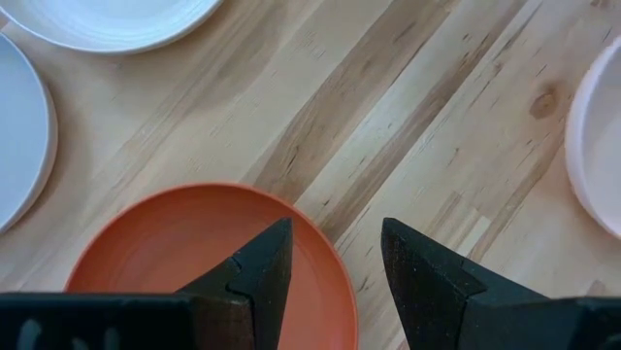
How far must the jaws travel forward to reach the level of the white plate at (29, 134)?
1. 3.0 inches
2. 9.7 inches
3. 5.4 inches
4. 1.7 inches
3.
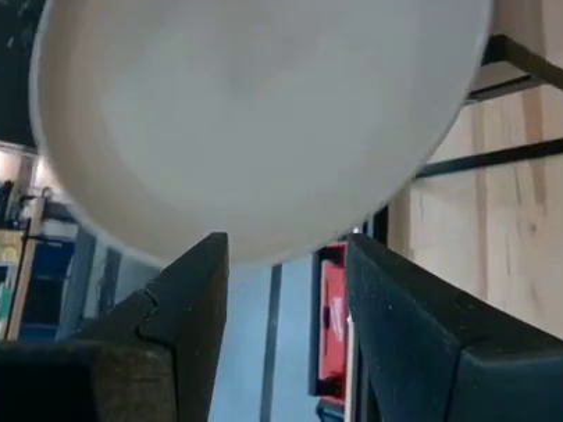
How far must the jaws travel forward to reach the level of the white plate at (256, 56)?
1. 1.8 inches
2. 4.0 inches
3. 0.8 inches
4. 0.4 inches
2.
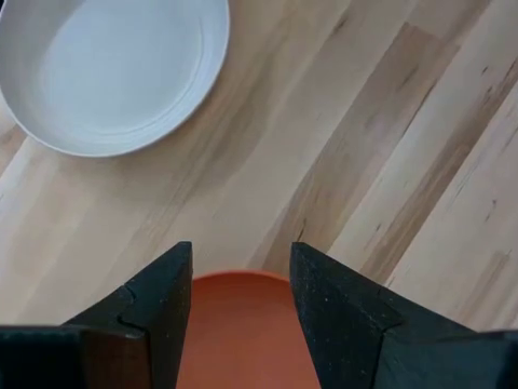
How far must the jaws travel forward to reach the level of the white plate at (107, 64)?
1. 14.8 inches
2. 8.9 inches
2.
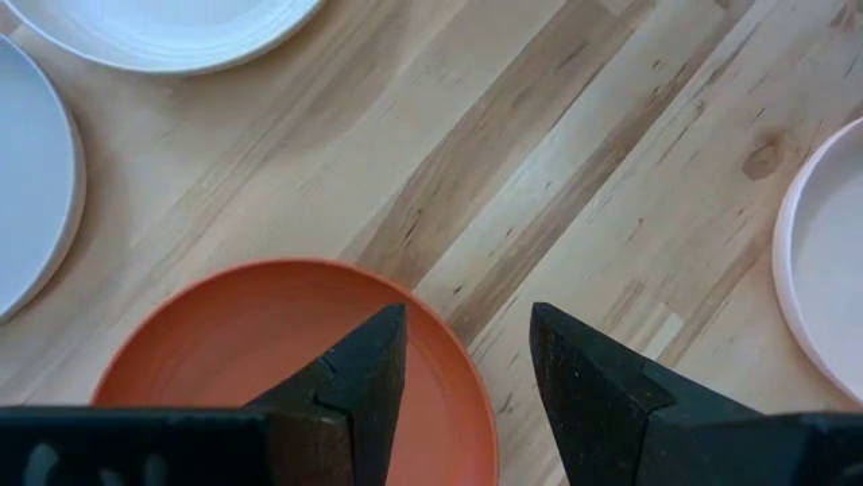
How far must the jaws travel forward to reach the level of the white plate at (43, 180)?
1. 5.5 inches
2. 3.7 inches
1.
